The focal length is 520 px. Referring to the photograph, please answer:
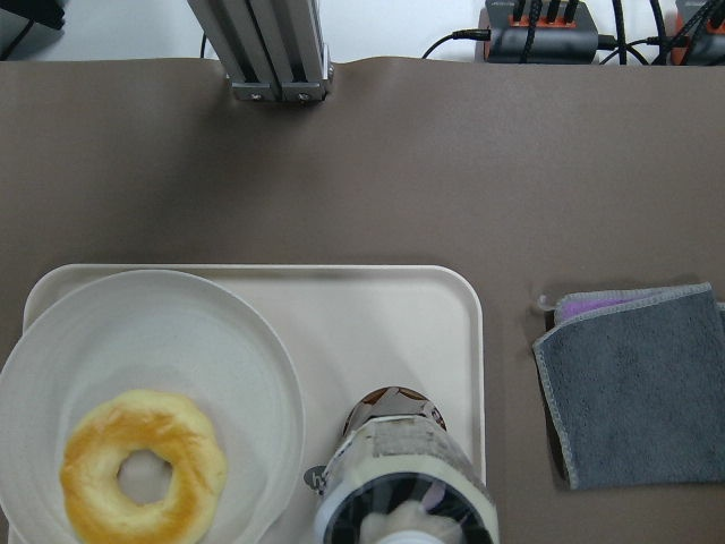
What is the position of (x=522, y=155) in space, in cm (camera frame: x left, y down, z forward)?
(-11.2, -8.1, 36.9)

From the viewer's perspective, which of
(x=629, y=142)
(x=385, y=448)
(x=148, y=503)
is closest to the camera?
(x=385, y=448)

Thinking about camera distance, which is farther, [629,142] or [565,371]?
[629,142]

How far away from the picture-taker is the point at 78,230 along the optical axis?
369mm

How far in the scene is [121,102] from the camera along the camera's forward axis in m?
0.378

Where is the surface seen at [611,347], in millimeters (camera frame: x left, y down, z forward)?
(-162, 51, 344)

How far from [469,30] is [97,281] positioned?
37.6 centimetres

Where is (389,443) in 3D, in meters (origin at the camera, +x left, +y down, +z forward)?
(-0.011, 0.074, 0.223)

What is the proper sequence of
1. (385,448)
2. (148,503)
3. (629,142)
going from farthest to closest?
(629,142)
(148,503)
(385,448)

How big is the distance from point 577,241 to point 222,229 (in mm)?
246

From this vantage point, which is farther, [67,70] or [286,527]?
[67,70]

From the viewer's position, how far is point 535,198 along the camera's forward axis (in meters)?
0.365

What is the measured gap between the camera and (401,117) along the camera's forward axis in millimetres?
374

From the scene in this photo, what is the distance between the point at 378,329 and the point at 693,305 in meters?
0.209

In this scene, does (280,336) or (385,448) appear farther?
(280,336)

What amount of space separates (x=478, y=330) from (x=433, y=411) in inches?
2.44

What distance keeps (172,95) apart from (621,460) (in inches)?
15.52

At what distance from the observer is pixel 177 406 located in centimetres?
32.3

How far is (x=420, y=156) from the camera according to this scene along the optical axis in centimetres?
37.0

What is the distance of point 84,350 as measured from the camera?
0.351 meters

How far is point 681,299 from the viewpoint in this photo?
34.6 centimetres

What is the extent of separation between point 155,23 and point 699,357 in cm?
52.8

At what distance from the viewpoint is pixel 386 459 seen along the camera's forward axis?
0.207 meters
